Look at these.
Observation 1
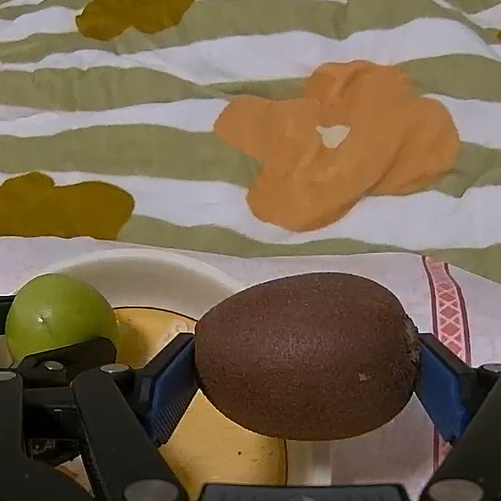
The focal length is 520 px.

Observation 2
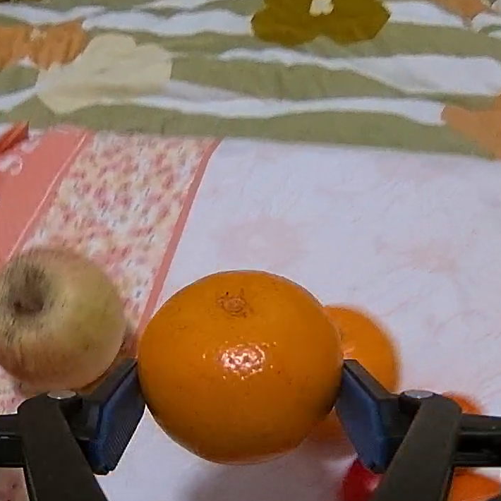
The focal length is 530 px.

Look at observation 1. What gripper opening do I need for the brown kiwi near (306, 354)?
0.056 m
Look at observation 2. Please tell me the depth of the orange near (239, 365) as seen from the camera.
0.115 m
